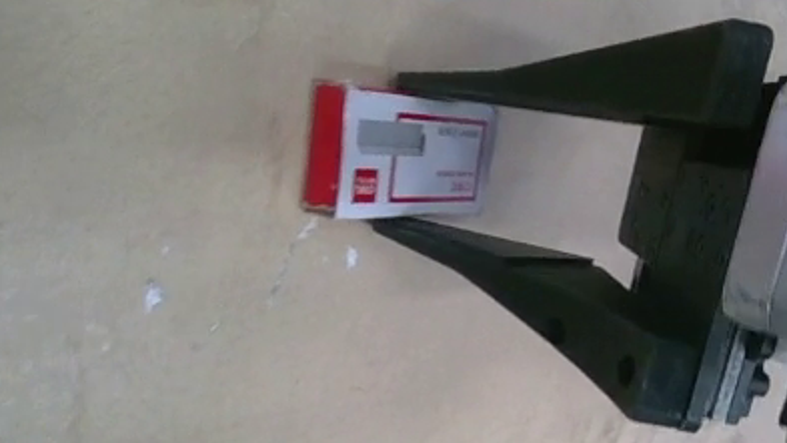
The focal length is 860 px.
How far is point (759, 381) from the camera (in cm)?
20.3
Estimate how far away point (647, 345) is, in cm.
19.5
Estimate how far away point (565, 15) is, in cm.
32.8
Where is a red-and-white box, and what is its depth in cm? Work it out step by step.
Position in the image: (401, 149)
Endpoints: (393, 215), (405, 95)
Size in the image = sqrt((405 - 393)^2 + (215 - 95)^2) = 121 px
Physical size ≈ 3.5 cm
Depth = focal length * physical size / size in the image = 860 * 3.5 / 121 = 24.9 cm
